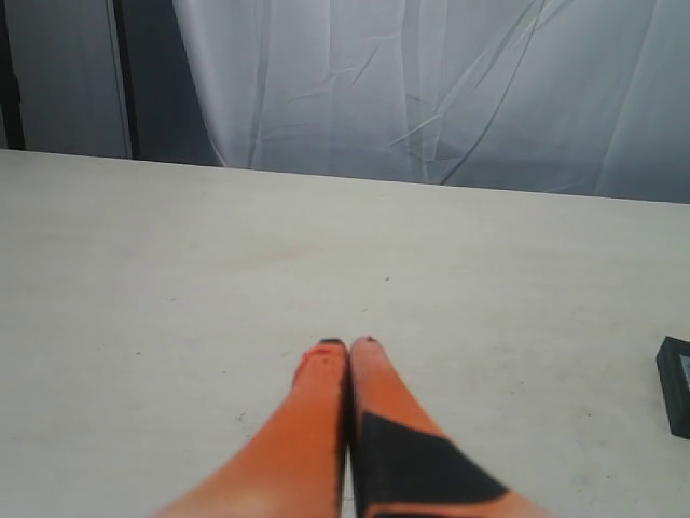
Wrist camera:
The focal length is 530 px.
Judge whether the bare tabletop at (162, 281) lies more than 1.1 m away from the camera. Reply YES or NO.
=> NO
